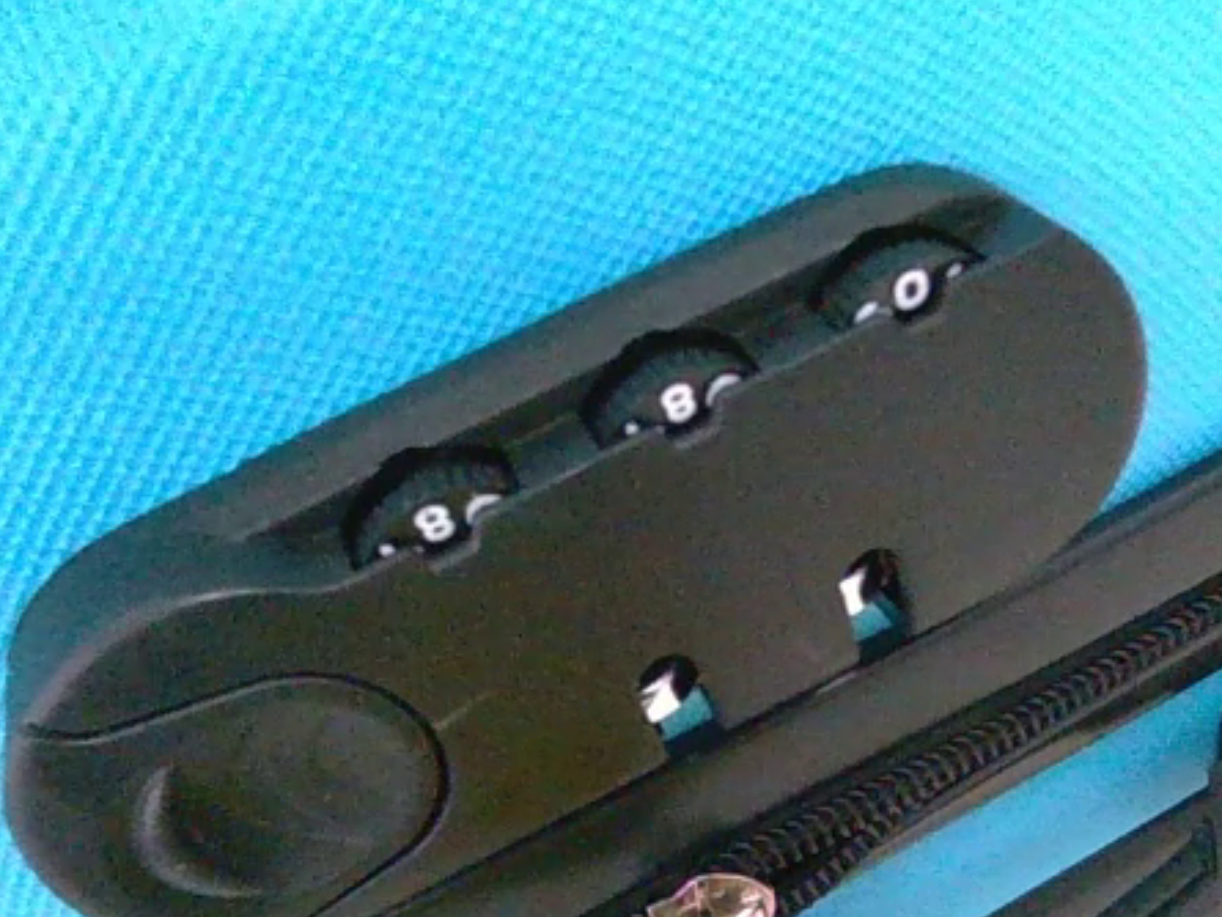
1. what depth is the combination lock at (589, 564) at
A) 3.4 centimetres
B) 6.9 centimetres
B
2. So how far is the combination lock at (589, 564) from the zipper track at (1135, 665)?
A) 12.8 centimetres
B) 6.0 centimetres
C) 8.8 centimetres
B
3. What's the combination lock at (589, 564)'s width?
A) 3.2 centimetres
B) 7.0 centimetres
A
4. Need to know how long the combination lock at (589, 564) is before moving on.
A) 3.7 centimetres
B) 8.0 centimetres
B
